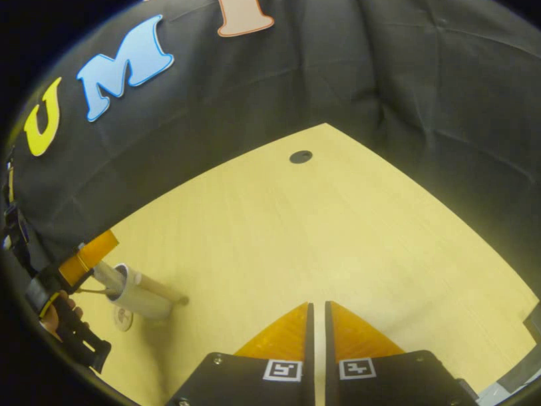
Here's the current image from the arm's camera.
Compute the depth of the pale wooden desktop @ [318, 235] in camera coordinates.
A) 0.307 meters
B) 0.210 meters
A

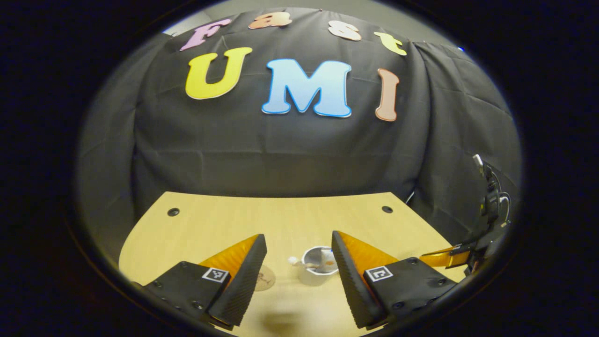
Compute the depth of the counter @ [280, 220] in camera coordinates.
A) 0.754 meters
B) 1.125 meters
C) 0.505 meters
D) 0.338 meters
C

